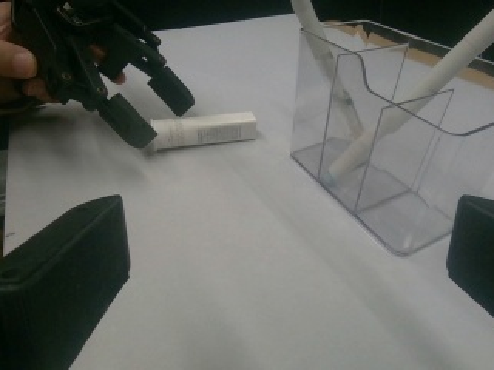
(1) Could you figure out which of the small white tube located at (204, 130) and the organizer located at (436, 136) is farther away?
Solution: The small white tube is the more distant one.
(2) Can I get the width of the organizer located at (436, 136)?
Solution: 12.8 centimetres wide.
